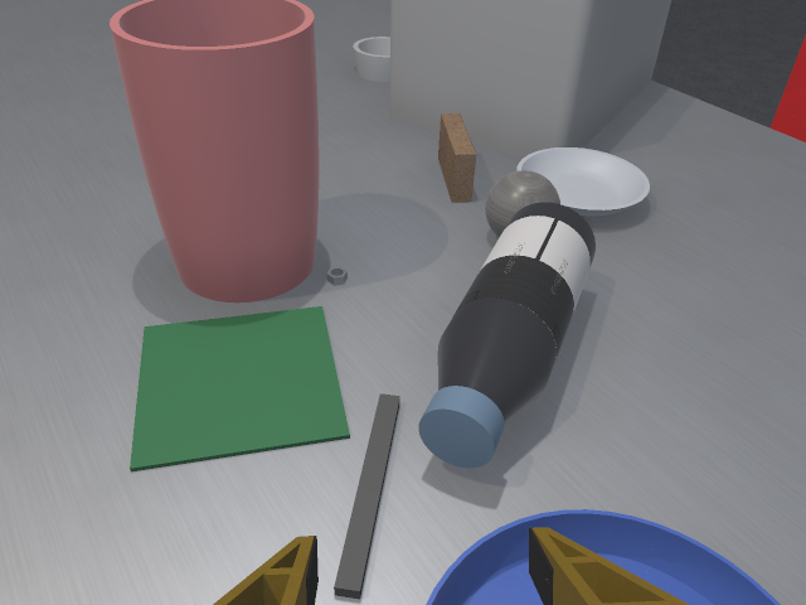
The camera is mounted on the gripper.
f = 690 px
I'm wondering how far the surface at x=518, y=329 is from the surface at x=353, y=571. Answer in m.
around 0.109 m
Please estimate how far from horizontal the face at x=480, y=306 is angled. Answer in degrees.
around 25°
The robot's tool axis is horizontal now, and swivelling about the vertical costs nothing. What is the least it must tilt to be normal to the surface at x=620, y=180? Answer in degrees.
around 53°
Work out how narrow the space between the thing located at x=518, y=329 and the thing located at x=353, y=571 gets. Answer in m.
around 0.018 m
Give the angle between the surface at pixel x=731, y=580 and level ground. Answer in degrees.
around 83°
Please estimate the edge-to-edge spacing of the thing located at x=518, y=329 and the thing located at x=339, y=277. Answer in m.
around 0.074 m
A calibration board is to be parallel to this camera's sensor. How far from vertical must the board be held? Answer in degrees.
around 38°
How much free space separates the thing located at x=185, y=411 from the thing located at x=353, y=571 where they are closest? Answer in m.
around 0.009 m
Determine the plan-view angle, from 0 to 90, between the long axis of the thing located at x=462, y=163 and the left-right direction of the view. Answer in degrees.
around 84°
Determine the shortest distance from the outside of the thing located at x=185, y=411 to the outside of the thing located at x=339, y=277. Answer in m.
around 0.021 m
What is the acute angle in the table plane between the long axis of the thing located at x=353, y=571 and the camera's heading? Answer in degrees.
around 7°
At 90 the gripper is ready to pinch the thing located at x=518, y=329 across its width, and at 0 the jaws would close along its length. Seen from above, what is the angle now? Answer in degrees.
around 64°
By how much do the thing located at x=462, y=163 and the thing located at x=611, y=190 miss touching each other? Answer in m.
around 0.029 m
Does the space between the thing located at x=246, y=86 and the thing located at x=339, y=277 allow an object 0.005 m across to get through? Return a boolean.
true
